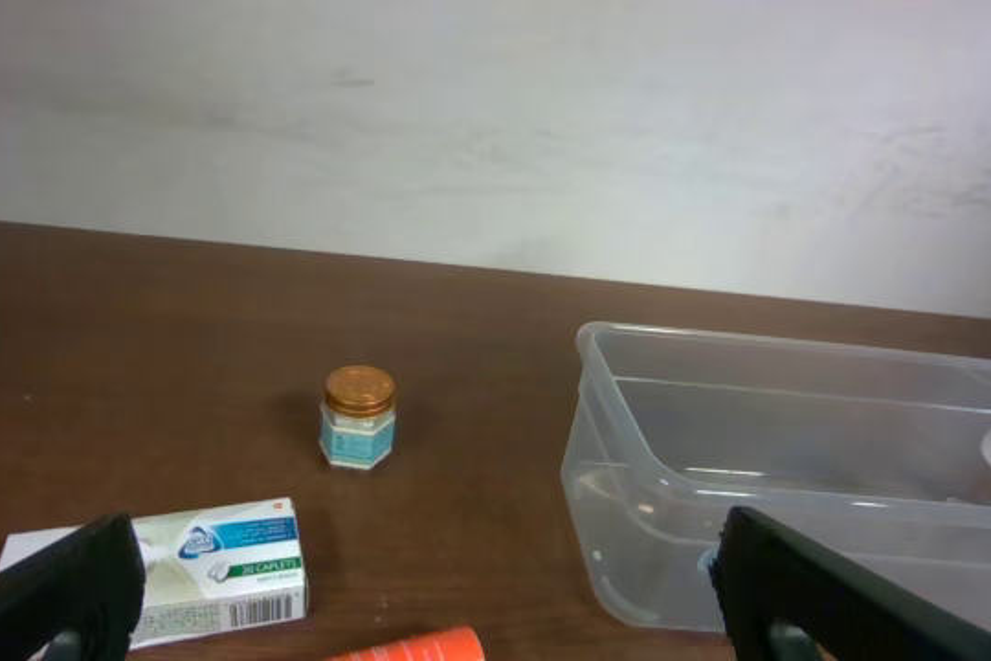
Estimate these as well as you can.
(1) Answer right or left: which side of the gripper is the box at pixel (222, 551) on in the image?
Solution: left
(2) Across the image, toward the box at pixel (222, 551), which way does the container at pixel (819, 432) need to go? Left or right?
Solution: left
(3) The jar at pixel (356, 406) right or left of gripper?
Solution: left
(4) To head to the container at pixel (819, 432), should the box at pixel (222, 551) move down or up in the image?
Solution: up
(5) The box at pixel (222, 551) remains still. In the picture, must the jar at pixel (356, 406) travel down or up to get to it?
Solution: down
